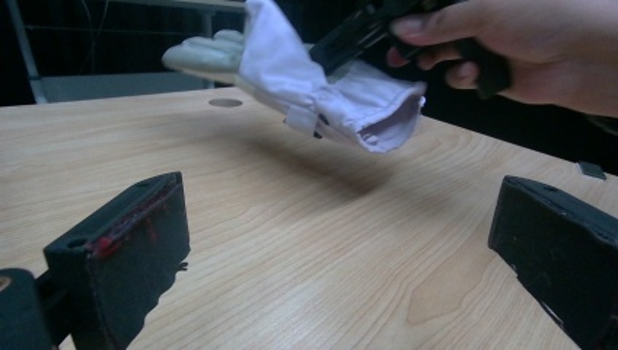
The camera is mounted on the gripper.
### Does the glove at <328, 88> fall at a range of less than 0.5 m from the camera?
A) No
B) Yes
B)

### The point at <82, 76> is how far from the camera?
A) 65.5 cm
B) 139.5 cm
B)

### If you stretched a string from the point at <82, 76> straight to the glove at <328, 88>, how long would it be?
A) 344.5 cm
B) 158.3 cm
B)

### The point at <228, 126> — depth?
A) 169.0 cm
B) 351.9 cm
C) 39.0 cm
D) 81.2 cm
C)

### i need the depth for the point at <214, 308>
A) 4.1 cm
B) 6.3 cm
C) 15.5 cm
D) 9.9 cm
C)

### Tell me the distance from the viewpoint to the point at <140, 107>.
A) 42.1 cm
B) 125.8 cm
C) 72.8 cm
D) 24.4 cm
A)

